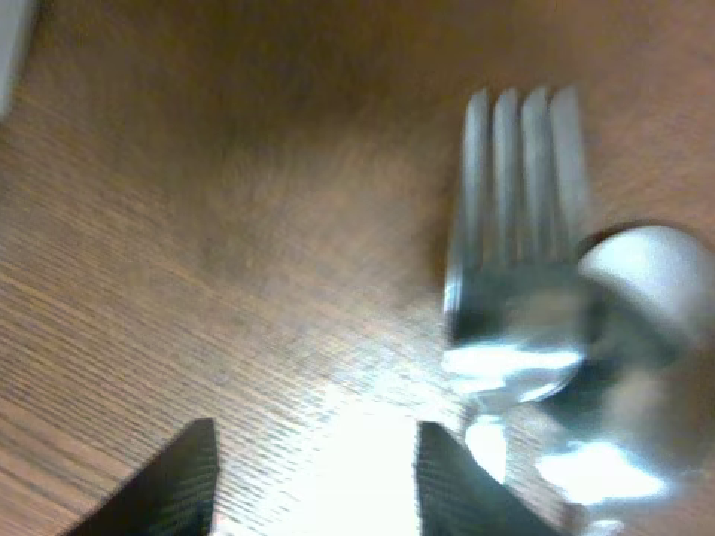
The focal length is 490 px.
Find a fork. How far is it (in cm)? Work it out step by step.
Pixel: (516, 288)
Edge pixels: (447, 281), (587, 287)
Apparent span = √((587 - 447)² + (287 - 281)²) = 140 px
Real span ≈ 3.0 cm
Distance from the camera = focal length × real span / apparent span = 490 × 3.0 / 140 = 10.5 cm
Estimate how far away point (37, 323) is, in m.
0.13
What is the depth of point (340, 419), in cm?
12.9
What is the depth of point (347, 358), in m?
0.12
